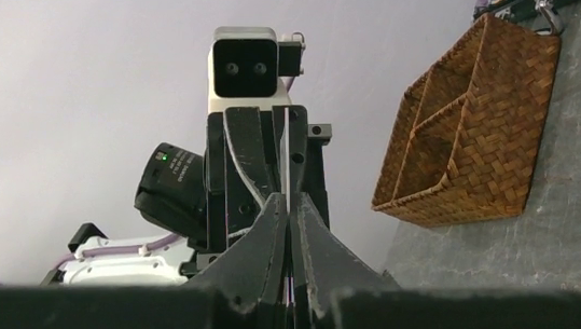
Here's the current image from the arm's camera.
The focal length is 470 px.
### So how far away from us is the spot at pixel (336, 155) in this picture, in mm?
826

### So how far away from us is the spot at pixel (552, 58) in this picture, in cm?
44

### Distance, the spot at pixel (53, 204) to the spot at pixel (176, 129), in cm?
25

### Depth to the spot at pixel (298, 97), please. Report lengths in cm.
82

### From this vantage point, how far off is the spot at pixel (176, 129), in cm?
82

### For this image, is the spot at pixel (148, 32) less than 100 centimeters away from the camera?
Yes.

